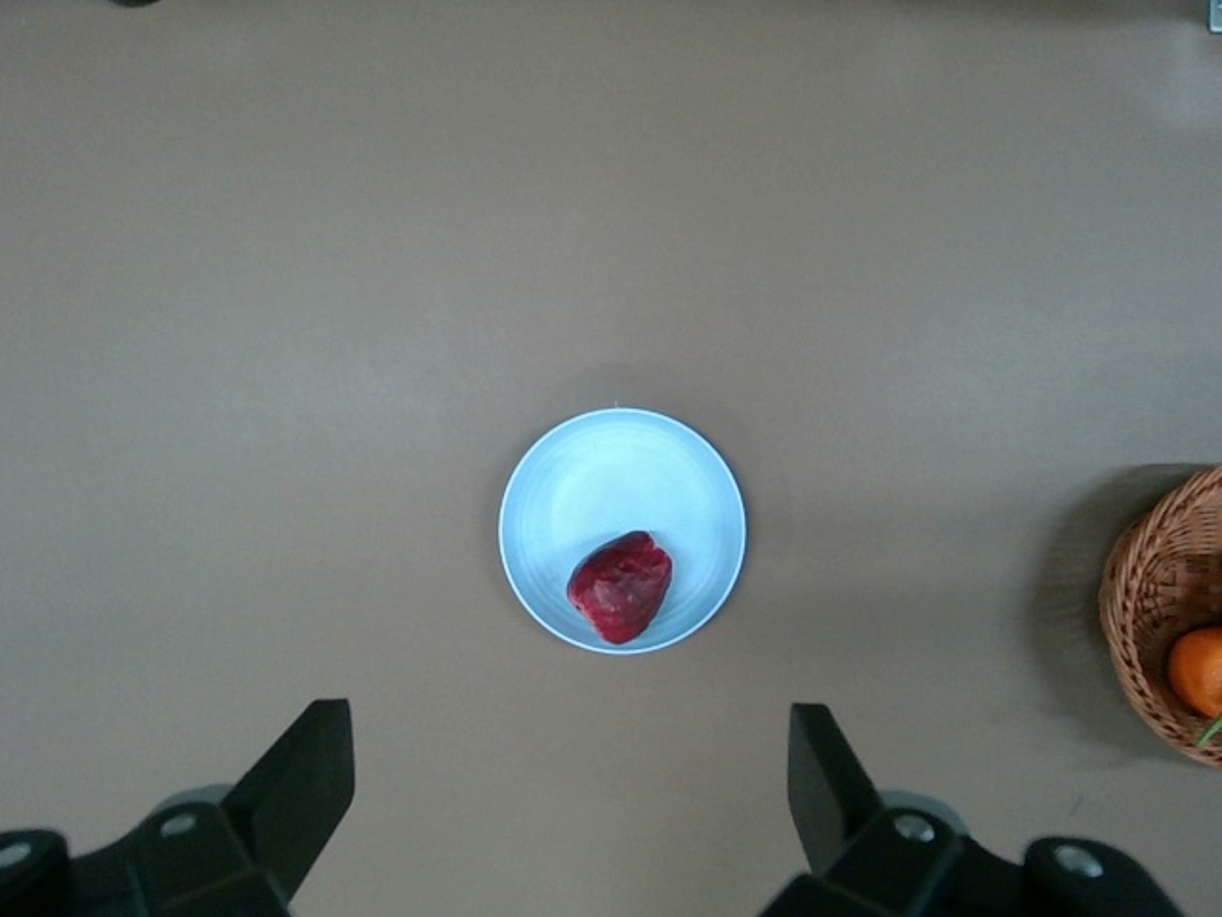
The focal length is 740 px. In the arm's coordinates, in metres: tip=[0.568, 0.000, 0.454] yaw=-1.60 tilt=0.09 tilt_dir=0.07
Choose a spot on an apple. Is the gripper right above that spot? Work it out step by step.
Apple: at (619, 587)
Where the gripper would land: (610, 552)
Error right in the image ≈ 0.007 m
Error up in the image ≈ -0.024 m
Image right, in the arm's axes = (cos(yaw), sin(yaw)) = (cos(-1.60), sin(-1.60)) = (-0.029, -1.000)
Image up, in the arm's axes = (-sin(yaw), cos(yaw)) = (1.000, -0.029)
Move = error right × image right + error up × image up = 0.007 × (-0.029, -1.000) + (-0.024) × (1.000, -0.029) = (-0.024, -0.006) m
New position = tip + move = (0.568, 0.000) + (-0.024, -0.006) = (0.544, -0.006) m
Length of the move = √((-0.024)² + (-0.006)²) = 0.025 m
Lined up (within 0.02 m)? 0.025 ≥ 0.02, so no
